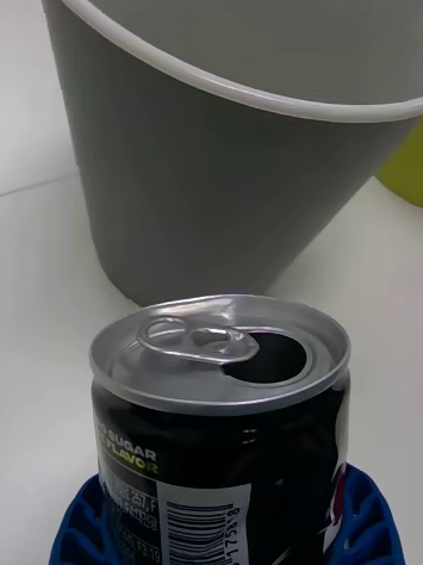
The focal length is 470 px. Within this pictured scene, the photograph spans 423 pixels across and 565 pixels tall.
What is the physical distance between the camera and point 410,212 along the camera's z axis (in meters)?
0.472

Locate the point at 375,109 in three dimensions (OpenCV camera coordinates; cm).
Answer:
(6.0, -6.3, 17.2)

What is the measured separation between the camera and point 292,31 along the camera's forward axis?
33.3 centimetres

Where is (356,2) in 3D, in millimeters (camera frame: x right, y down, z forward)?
(88, -169, 292)

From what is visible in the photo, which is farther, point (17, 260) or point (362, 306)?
point (362, 306)

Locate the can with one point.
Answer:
(218, 473)

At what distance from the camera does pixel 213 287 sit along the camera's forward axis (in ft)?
1.019

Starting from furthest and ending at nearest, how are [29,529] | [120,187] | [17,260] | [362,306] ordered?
1. [362,306]
2. [17,260]
3. [29,529]
4. [120,187]

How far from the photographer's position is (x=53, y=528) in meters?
0.279

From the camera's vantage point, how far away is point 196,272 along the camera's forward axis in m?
0.290

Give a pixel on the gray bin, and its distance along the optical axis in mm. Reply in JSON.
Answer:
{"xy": [247, 116], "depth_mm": 167}

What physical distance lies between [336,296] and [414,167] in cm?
15.3

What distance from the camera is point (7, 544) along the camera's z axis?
0.271 m

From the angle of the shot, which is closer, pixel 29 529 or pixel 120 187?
pixel 120 187

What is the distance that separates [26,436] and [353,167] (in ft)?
0.830

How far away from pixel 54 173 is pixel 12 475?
0.237 meters

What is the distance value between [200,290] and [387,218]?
246mm

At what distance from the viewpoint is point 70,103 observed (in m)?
0.221

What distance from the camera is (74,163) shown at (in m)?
0.408
